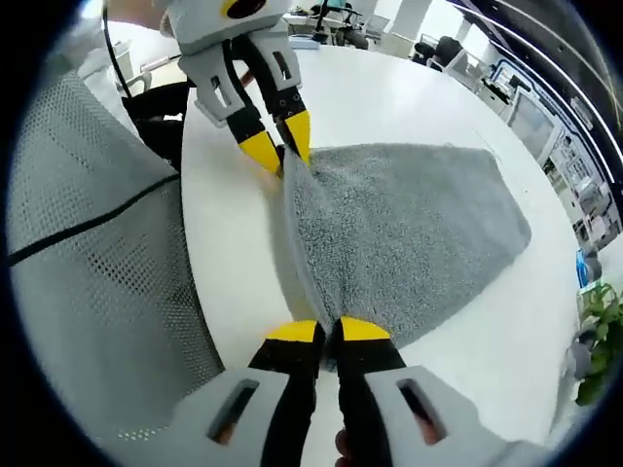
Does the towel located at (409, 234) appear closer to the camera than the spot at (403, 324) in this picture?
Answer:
nope
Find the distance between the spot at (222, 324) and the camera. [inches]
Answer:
Approximately 4.4 in.
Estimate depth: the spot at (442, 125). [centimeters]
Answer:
That's 29.8 cm.
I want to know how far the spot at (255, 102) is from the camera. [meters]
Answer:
Depth: 0.226 m.
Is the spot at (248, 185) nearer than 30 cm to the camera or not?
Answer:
yep
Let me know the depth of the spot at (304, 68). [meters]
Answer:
Looks like 0.315 m.
